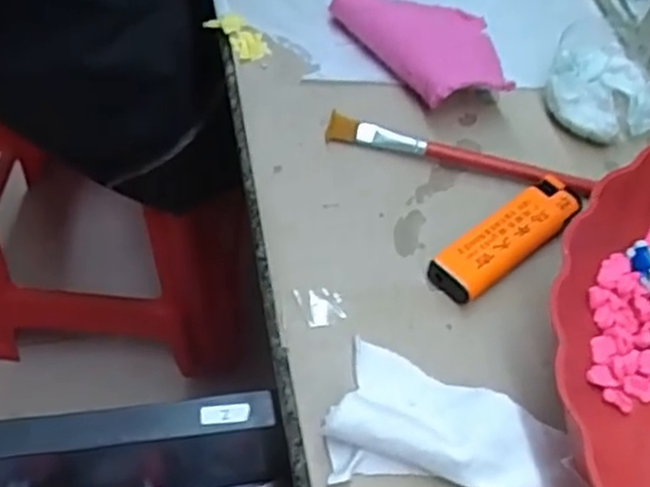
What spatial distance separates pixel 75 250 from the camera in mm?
1136

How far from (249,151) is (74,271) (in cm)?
84.7

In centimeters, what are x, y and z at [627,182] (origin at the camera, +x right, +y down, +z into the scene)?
(12.4, -2.5, 30.5)

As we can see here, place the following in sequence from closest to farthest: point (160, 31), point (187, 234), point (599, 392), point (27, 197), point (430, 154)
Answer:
point (599, 392) → point (430, 154) → point (160, 31) → point (187, 234) → point (27, 197)

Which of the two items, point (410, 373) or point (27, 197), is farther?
point (27, 197)

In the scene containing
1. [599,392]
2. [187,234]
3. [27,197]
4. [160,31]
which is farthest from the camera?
[27,197]

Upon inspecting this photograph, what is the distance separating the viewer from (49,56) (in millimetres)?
614

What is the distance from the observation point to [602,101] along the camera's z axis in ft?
1.252

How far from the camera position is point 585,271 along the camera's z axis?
0.303m

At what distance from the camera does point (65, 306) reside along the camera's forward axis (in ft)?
3.144

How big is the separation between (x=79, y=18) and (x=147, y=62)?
0.062 m

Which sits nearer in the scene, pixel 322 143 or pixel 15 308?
pixel 322 143

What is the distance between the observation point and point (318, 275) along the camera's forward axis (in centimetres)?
31.5

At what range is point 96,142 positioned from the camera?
668 mm

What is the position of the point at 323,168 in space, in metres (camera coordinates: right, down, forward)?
(-0.001, -0.035, 0.351)

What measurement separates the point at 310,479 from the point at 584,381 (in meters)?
0.112

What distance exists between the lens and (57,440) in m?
0.295

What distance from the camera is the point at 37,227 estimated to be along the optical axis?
1182 millimetres

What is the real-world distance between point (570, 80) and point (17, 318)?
809 millimetres

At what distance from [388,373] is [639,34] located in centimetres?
24.8

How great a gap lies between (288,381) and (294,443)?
0.025m

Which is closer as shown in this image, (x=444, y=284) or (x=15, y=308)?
(x=444, y=284)

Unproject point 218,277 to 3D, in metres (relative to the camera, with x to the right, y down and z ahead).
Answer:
(-0.134, 0.043, 0.932)
